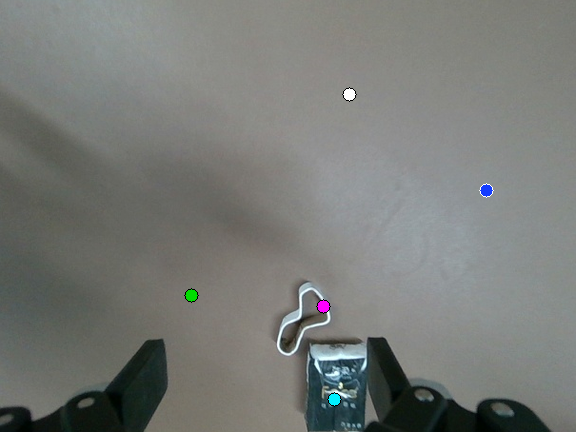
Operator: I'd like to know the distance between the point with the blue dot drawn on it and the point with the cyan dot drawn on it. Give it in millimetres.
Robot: 221
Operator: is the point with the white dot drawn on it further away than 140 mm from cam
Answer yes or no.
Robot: Yes
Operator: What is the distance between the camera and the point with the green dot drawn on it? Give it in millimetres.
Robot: 334
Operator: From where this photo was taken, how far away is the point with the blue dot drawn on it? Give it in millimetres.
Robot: 314
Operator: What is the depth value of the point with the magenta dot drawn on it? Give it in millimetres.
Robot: 332
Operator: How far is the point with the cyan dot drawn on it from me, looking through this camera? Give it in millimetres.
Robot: 313
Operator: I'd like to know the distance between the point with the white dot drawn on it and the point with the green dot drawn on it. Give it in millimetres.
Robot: 224
